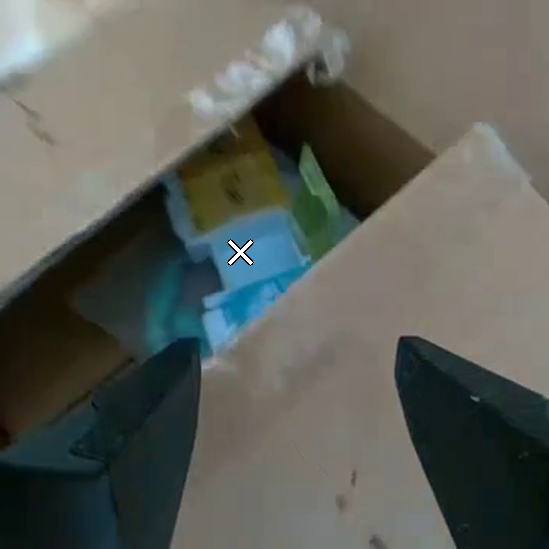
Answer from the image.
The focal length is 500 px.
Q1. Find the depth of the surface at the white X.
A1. 21.9 centimetres

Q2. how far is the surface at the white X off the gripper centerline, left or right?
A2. 1.8 centimetres to the left

